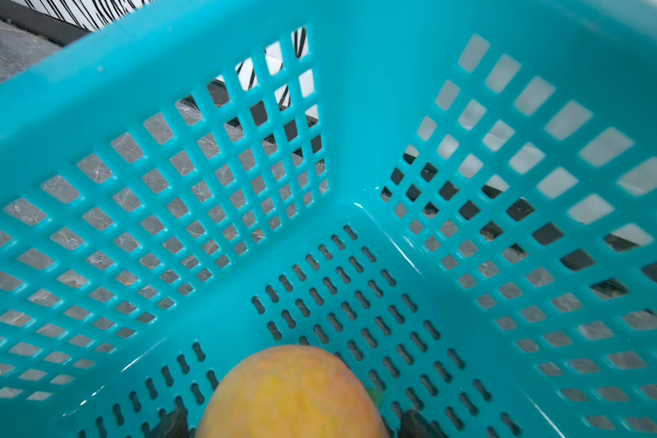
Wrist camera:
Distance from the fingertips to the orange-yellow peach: 1.9 centimetres.
